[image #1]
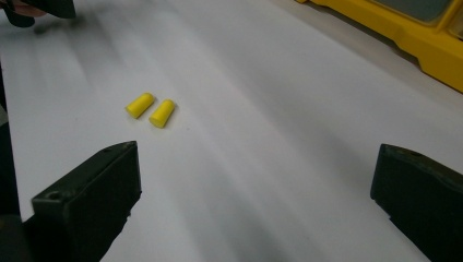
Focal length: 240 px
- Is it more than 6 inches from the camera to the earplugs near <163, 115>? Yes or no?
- yes
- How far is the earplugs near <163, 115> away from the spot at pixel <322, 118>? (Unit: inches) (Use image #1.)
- 4.9 inches
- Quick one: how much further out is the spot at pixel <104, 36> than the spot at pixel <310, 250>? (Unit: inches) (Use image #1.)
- 5.7 inches
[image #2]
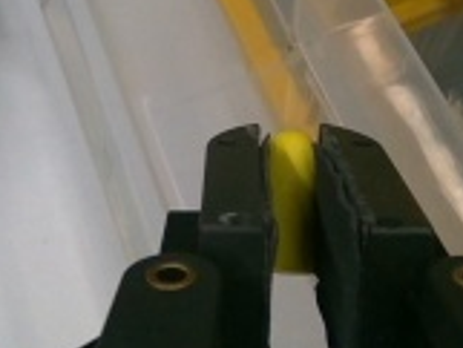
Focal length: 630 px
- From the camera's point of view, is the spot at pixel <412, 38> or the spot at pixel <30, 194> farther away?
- the spot at pixel <30, 194>
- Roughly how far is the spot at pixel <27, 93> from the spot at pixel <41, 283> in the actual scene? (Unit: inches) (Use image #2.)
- 4.5 inches
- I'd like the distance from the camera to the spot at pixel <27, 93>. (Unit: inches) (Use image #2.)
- 14.4 inches
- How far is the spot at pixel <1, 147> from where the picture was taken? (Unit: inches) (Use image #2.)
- 13.9 inches
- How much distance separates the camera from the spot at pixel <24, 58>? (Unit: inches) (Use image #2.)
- 14.8 inches
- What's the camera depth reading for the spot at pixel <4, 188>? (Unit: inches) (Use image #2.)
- 13.6 inches
